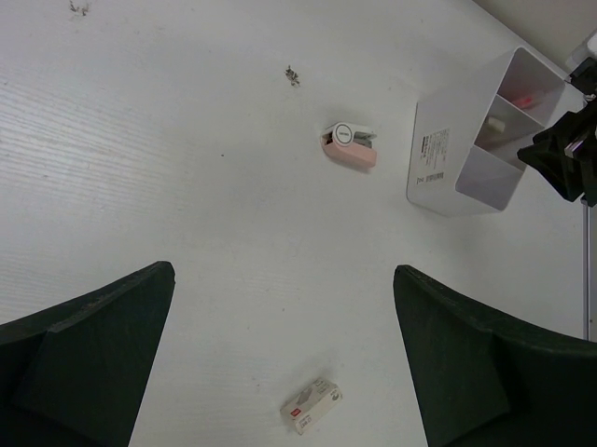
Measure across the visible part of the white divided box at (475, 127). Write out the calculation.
Real span ≈ 19.0 cm
Opposite edges: (434, 211), (514, 49)
Span in pixels = √((514 − 434)² + (211 − 49)²) = 181 px
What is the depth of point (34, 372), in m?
0.071
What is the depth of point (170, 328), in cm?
30.6
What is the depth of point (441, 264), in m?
0.469
